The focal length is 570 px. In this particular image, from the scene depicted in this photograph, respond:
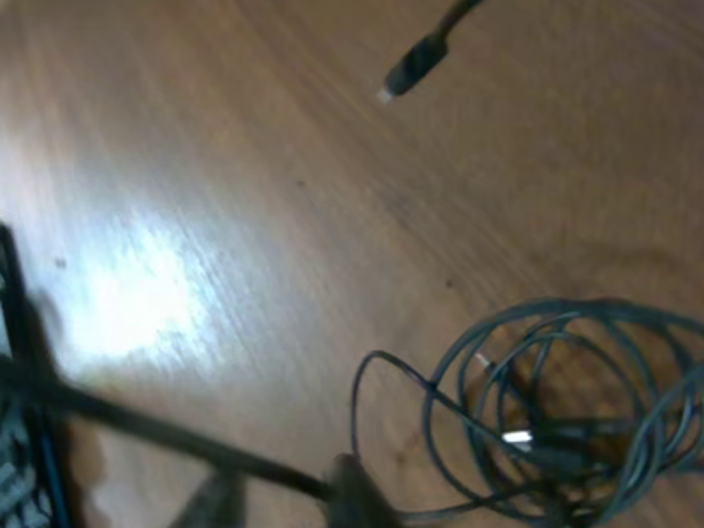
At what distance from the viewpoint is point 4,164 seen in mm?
605

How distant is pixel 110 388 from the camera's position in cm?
42.8

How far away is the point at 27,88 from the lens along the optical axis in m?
0.634

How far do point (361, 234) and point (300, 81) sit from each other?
14.7cm

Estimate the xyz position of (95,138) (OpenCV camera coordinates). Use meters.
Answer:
(-0.251, -0.124, 0.539)

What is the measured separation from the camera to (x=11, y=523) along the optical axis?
0.393m

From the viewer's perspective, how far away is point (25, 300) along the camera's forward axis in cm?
50.9

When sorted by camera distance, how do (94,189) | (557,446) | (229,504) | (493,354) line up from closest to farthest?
(229,504) < (557,446) < (493,354) < (94,189)

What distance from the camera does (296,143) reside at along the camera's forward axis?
42.2cm

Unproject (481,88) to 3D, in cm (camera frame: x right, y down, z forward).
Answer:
(8.0, -11.0, 36.9)

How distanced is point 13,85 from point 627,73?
655 millimetres

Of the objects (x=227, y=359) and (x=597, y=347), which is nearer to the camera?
(x=597, y=347)

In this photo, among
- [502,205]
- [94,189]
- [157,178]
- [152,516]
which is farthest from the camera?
[94,189]

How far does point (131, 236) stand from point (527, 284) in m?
0.322

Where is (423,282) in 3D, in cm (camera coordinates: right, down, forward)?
(4.1, 1.1, 34.4)

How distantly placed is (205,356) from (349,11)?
0.923ft

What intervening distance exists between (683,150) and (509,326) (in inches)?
4.87

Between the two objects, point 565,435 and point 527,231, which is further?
point 527,231

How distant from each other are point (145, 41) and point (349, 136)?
0.286m

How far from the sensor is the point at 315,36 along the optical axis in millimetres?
448

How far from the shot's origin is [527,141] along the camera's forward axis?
344 mm

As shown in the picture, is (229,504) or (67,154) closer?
(229,504)

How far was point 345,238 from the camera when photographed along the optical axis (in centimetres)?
37.7
